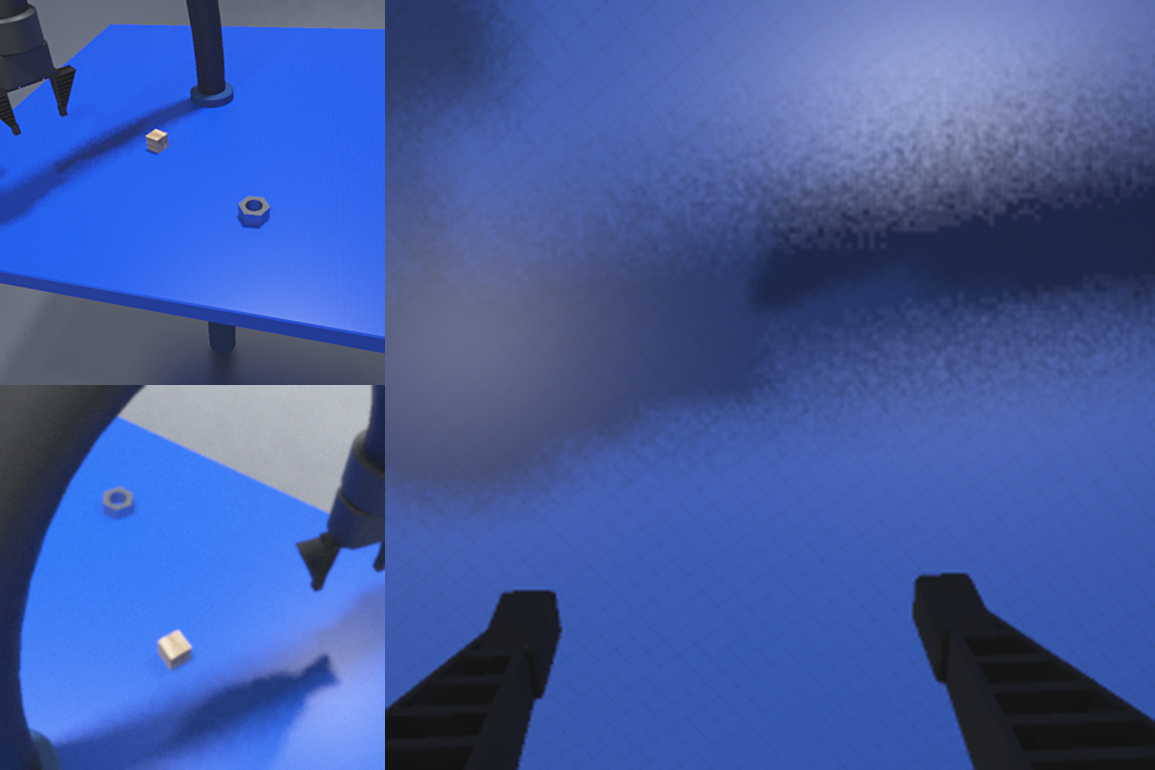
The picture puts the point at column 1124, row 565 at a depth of 271 mm.
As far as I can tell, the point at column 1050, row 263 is 229 mm from the camera.
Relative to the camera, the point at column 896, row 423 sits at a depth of 245 mm.
